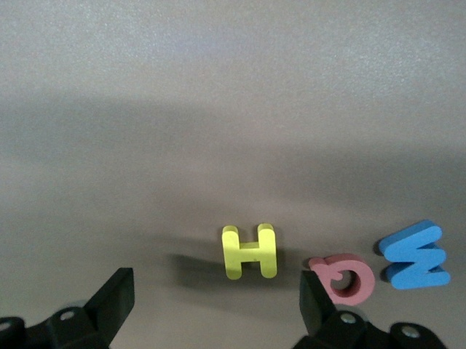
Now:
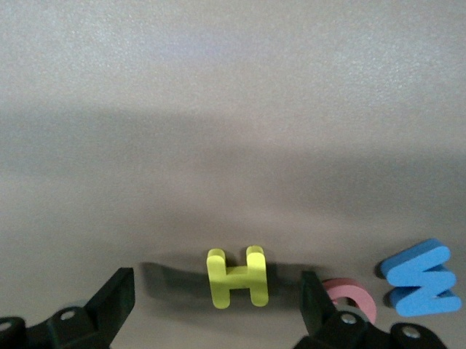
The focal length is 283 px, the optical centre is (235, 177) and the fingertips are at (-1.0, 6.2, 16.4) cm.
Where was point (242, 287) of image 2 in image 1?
[253, 260]
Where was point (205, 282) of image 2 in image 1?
[220, 255]
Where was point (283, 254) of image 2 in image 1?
[291, 231]
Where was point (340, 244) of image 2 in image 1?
[343, 224]
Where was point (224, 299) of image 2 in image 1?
[237, 271]
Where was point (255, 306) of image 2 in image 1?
[265, 278]
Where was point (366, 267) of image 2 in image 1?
[366, 245]
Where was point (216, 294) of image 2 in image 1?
[229, 267]
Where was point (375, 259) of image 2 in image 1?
[374, 238]
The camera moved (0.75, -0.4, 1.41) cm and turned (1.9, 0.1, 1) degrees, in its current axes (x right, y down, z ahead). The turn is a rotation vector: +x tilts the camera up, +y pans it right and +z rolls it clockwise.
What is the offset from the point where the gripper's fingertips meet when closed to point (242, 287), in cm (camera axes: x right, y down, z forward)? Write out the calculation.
In image 1: (253, 260)
Lens distortion: small
Without the rotation = (253, 260) rotated by (-1.9, -0.1, -1) degrees = (254, 270)
Disparity in y = 270 − 287 = -17 px
Pixels from centre = 270 − 177 = 93 px
Depth = (focal length × move down − pixels from centre × move ahead) ÷ disparity = (283 × (-0.4) − 93 × 1.41) ÷ (-17) = (-113.2 − 131.13) ÷ (-17) = -244.33 ÷ (-17) = 14.4 cm
Right of the camera = (x − centre x) × depth ÷ focal length = (242 − 235) × 14.4 ÷ 283 = 0.4 cm
Down from the camera = (y − centre y) × depth ÷ focal length = (287 − 177) × 14.4 ÷ 283 = 5.6 cm
Offset = (right, down, depth) − fingertips = (0.4, 5.6, 14.4) − (-1.0, 6.2, 16.4) = (1.4, -0.6, -2.0) cm
If I closed now, would that point be between the fingertips? yes
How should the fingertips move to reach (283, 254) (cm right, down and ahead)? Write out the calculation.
In image 1: (291, 231)
Lens distortion: small
Without the rotation = (291, 231) rotated by (-1.9, -0.1, -1) degrees = (292, 240)
Disparity in y = 240 − 254 = -14 px
Pixels from centre = 240 − 177 = 63 px
Depth = (focal length × move down − pixels from centre × move ahead) ÷ disparity = (283 × (-0.4) − 63 × 1.41) ÷ (-14) = (-113.2 − 88.83) ÷ (-14) = -202.03 ÷ (-14) = 14.4 cm
Right of the camera = (x − centre x) × depth ÷ focal length = (283 − 235) × 14.4 ÷ 283 = 2.4 cm
Down from the camera = (y − centre y) × depth ÷ focal length = (254 − 177) × 14.4 ÷ 283 = 3.9 cm
Offset = (right, down, depth) − fingertips = (2.4, 3.9, 14.4) − (-1.0, 6.2, 16.4) = (3.4, -2.3, -2.0) cm
If I closed now, would that point be between the fingertips? no
